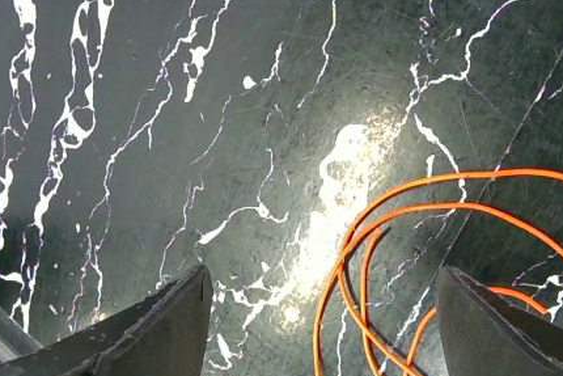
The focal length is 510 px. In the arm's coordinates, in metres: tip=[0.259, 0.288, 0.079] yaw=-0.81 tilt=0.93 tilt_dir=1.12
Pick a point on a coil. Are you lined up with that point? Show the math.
Coil: at (520, 286)
Spot straight below the gripper: (393, 256)
Error right in the picture ≈ 0.049 m
Error up in the picture ≈ -0.009 m
Picture right, in the arm's axes = (cos(yaw), sin(yaw)) = (cos(-0.81), sin(-0.81)) = (0.689, -0.724)
Picture up, in the arm's axes = (-sin(yaw), cos(yaw)) = (0.724, 0.689)
Move = error right × picture right + error up × picture up = 0.049 × (0.689, -0.724) + (-0.009) × (0.724, 0.689) = (0.027, -0.042) m
New position = tip + move = (0.259, 0.288) + (0.027, -0.042) = (0.286, 0.246) m
Distance to move = √(0.027² + (-0.042)²) = 0.050 m
Lined up (within 0.02 m)? 0.050 ≥ 0.02, so no
